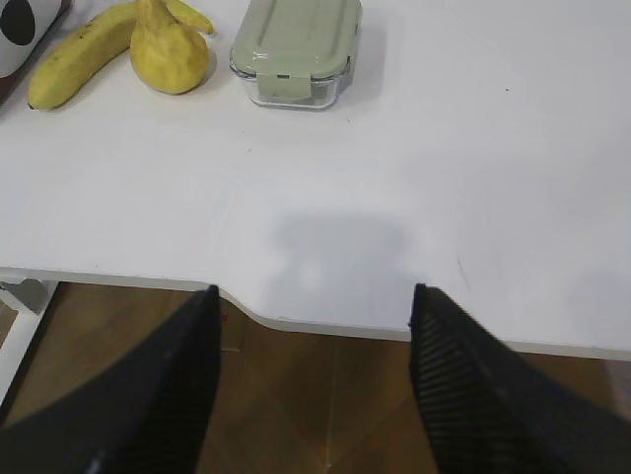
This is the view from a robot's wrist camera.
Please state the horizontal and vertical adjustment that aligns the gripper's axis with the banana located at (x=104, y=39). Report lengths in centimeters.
left: 19.2 cm; up: 3.7 cm
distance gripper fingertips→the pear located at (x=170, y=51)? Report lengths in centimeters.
36.5 cm
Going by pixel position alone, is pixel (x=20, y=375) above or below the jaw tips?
below
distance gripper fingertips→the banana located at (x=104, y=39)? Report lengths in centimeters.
44.7 cm
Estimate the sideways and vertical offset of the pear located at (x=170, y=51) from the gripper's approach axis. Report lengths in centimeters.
left: 11.7 cm; up: 3.1 cm
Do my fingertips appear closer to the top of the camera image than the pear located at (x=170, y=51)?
no
